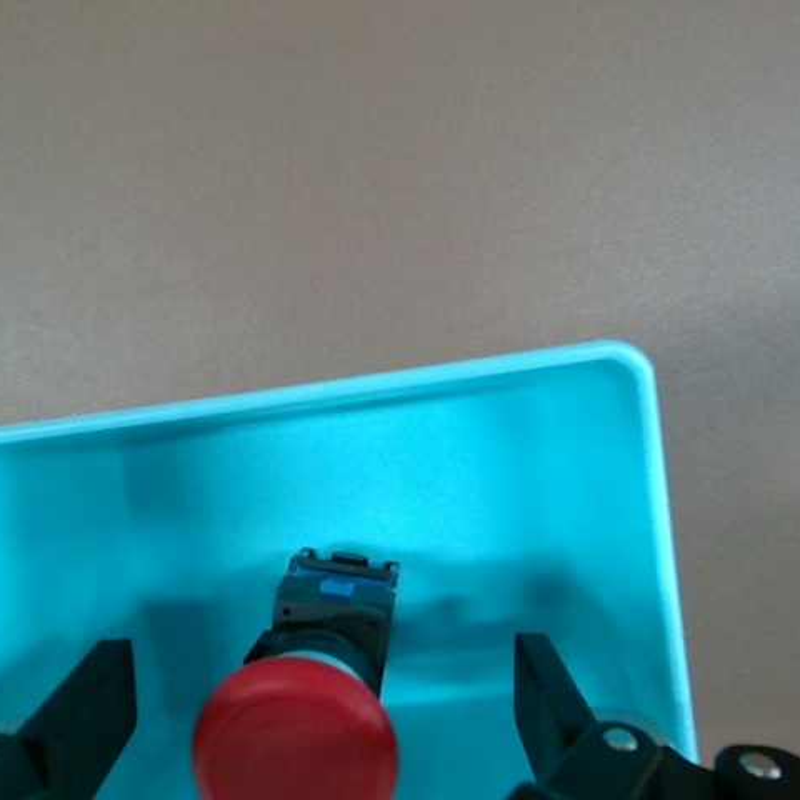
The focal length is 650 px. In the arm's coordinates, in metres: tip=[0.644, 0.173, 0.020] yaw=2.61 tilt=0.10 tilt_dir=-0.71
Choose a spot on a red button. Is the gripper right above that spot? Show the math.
Red button: pixel (295, 735)
Spot straight below the gripper: (328, 651)
Gap right in the picture ≈ 0.002 m
Gap up in the picture ≈ 0.007 m (measured in the arm's xy plane; from this camera angle, the point appears below the landing spot)
Picture right, in the arm's axes = (cos(yaw), sin(yaw)) = (cos(2.61), sin(2.61)) = (-0.862, 0.507)
Picture up, in the arm's axes = (-sin(yaw), cos(yaw)) = (-0.507, -0.862)
Move = gap right · picture right + gap up · picture up = 0.002 · (-0.862, 0.507) + 0.007 · (-0.507, -0.862) = (-0.005, -0.005) m
Target = tip + move = (0.644, 0.173) + (-0.005, -0.005) = (0.639, 0.168) m
Length of the move = √((-0.005)² + (-0.005)²) = 0.007 m
Lined up (within 0.02 m)? 0.007 < 0.02, so yes
